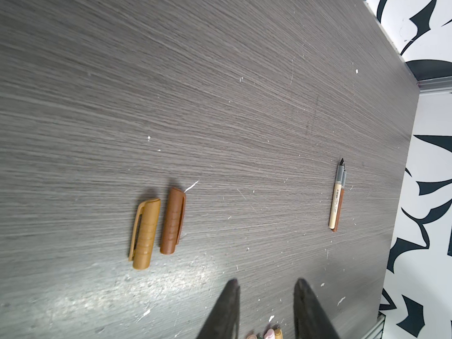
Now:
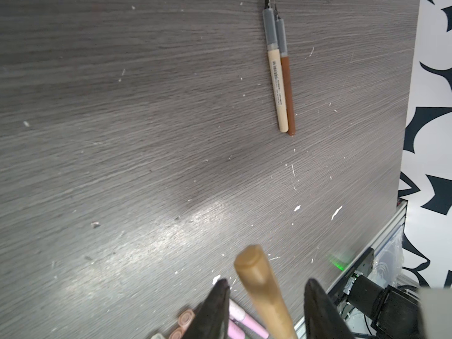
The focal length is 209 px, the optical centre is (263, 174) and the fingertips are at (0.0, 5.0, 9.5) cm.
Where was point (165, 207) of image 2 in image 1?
[272, 252]
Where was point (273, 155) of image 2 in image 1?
[321, 240]
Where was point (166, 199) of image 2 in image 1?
[274, 247]
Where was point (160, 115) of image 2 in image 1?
[289, 201]
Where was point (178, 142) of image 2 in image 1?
[290, 217]
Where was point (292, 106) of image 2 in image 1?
[339, 214]
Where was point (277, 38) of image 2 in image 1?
[342, 179]
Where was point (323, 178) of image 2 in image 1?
[340, 268]
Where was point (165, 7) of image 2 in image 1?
[308, 157]
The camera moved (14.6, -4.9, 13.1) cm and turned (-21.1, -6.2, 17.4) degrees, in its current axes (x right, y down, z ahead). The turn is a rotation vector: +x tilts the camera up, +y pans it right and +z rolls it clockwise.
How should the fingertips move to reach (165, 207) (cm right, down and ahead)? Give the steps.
Match in image 1: (272, 252)
Lens distortion: small
With the camera's turn undone = (272, 252) rotated by (21.1, 6.2, -17.4) degrees = (304, 164)
Disparity in x = 304 - 165 = 139 px
Pixels from centre = 304 - 263 = 41 px
Depth = (focal length * move right - pixels from centre * move ahead) / disparity = (209 * 14.6 - 41 * 13.1) / 139 = (3051.4 - 537.1) / 139 = 2514.3 / 139 = 18.1 cm
Right of the camera ~ -8.5 cm
Down from the camera ~ 2.7 cm
From the fingertips = (right, down, depth) - fingertips = (-8.5, 2.7, 18.1) - (0.0, 5.0, 9.5) = (-8.5, -2.3, 8.6) cm
Between the fingers? no
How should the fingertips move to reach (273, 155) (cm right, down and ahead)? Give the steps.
Match in image 1: (321, 240)
Lens distortion: small
With the camera's turn undone = (321, 240) rotated by (21.1, 6.2, -17.4) degrees = (350, 139)
Disparity in x = 350 - 273 = 77 px
Pixels from centre = 350 - 263 = 87 px
Depth = (focal length * move right - pixels from centre * move ahead) / disparity = (209 * 14.6 - 87 * 13.1) / 77 = (3051.4 - 1139.7) / 77 = 1911.7 / 77 = 24.8 cm
Right of the camera ~ 1.3 cm
Down from the camera ~ -2.1 cm
From the fingertips = (right, down, depth) - fingertips = (1.3, -2.1, 24.8) - (0.0, 5.0, 9.5) = (1.3, -7.1, 15.3) cm
Between the fingers? no
